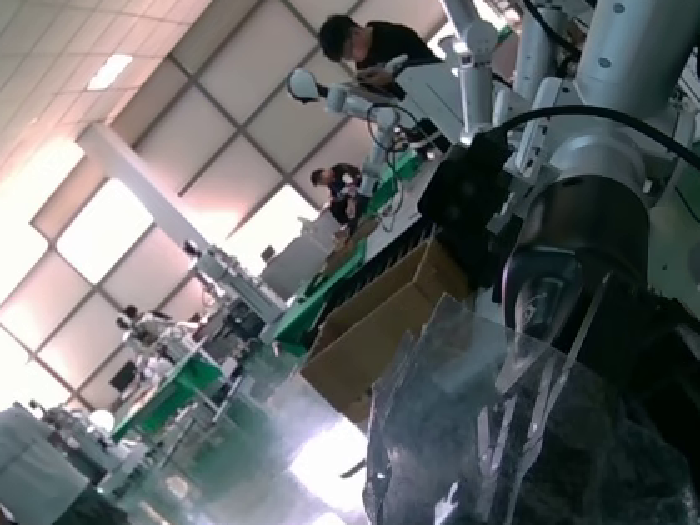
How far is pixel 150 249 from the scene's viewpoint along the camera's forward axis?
24.445 feet

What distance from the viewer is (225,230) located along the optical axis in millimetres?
7597

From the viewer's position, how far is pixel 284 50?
7108mm

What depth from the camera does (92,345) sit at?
7.418 metres

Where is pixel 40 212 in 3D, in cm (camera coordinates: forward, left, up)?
(732.4, 349.5, 56.6)

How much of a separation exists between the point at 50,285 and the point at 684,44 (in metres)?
7.821

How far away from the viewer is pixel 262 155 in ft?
24.321

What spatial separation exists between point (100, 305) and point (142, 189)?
56.38 inches

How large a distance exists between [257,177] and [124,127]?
164.4 cm

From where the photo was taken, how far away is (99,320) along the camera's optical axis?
743.1 cm

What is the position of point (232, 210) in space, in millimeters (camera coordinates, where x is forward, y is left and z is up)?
(7549, 1352, 589)

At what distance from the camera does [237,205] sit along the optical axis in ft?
24.730

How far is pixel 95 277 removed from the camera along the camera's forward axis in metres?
7.423

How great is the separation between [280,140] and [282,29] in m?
1.156

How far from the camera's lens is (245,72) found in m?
7.238

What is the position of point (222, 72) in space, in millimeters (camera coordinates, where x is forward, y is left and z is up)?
(7276, 1401, 2077)
